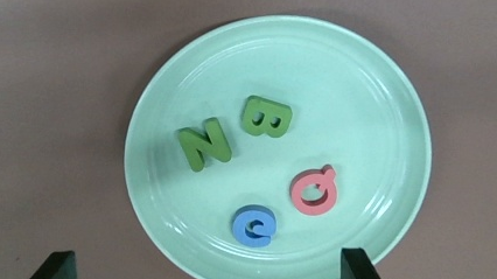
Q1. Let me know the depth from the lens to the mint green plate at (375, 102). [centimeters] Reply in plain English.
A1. The depth is 30.0 centimetres.

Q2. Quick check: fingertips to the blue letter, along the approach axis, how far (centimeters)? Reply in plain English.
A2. 15.2 centimetres more.

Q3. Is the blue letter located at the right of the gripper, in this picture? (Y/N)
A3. Y

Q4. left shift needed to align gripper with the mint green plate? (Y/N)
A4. N

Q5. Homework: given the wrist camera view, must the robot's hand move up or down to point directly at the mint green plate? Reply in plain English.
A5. Up from the camera's view.

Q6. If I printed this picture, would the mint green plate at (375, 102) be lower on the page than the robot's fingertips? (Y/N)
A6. N.

